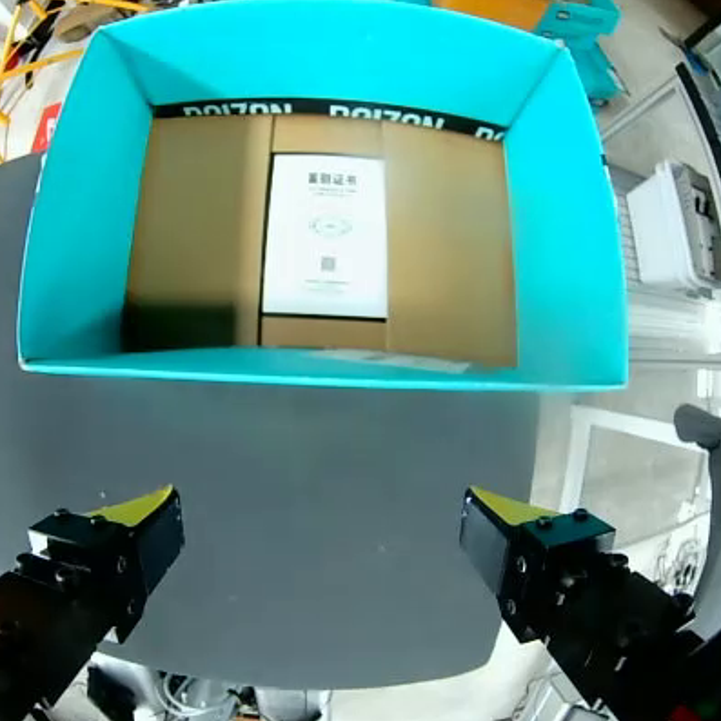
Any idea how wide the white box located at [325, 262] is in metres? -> That'd be about 0.111 m.
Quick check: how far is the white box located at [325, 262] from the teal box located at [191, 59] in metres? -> 0.238 m or so.
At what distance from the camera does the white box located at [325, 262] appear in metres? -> Estimated at 0.346 m.
